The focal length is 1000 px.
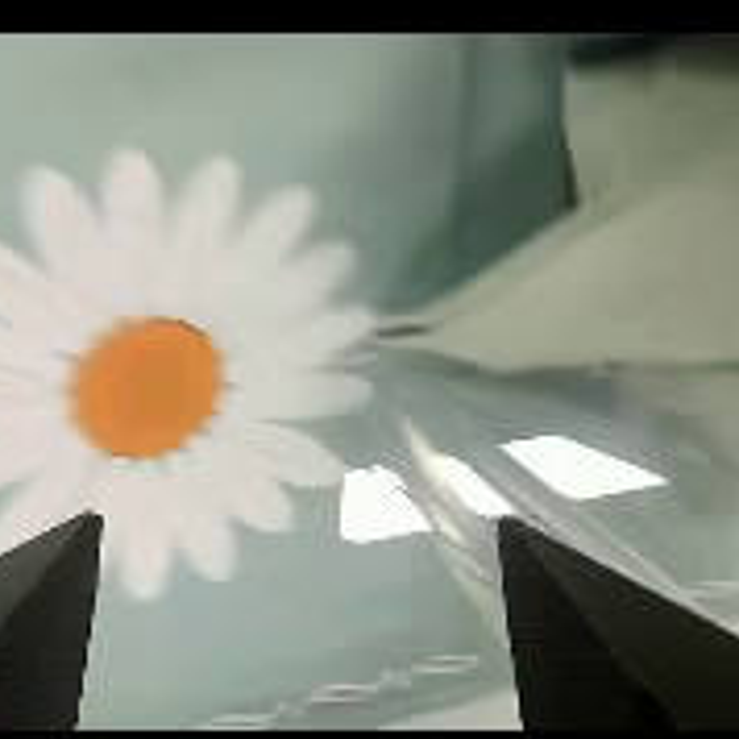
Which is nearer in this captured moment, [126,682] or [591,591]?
[591,591]

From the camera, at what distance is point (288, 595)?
0.28 m

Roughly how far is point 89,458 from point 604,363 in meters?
0.15

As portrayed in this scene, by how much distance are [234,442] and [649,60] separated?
0.496ft

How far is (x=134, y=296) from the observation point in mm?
235

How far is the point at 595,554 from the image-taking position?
0.33 meters

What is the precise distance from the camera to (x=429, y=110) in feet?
0.83

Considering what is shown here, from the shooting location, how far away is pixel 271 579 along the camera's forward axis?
27.6 cm

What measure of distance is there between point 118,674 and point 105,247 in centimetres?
11.8

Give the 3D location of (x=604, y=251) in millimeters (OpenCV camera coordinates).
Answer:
(67, -34, 289)

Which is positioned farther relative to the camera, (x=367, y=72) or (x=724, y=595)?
(x=724, y=595)

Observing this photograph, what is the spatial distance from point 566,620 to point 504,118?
189 millimetres

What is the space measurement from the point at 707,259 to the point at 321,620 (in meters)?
0.16

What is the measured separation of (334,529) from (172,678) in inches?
2.43

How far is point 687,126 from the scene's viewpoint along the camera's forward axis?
0.943ft

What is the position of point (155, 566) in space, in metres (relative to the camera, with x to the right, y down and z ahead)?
(-0.056, 0.052, 0.259)

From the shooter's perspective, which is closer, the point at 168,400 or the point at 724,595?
the point at 168,400

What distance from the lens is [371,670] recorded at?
0.997 feet

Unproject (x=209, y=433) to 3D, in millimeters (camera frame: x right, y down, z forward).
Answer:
(-41, 16, 254)

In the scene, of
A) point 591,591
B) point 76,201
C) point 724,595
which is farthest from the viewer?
point 724,595

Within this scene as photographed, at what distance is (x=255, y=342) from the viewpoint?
25.2cm

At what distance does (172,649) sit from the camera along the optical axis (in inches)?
10.66

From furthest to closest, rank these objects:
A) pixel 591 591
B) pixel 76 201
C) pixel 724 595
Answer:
1. pixel 724 595
2. pixel 76 201
3. pixel 591 591
